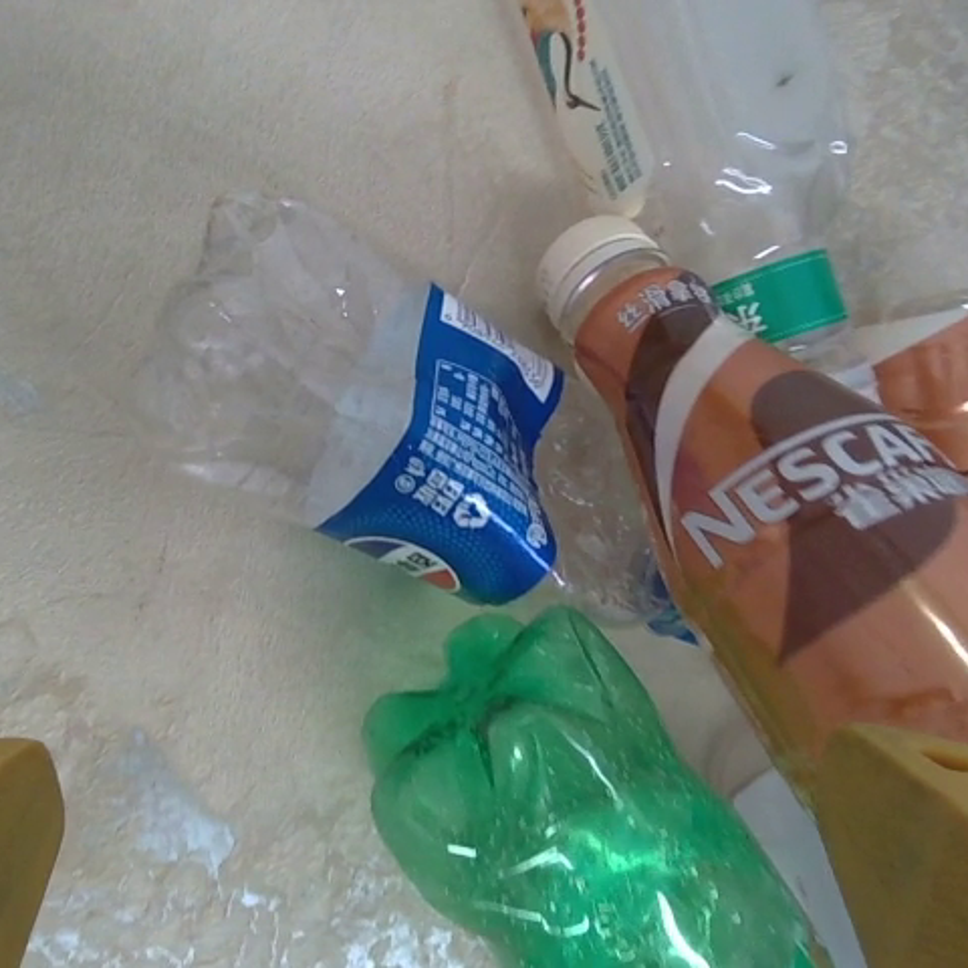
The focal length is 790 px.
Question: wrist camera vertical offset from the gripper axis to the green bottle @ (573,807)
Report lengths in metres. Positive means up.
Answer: -0.043

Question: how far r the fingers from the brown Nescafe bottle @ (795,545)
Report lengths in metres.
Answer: 0.078

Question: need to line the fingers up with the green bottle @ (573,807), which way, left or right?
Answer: right

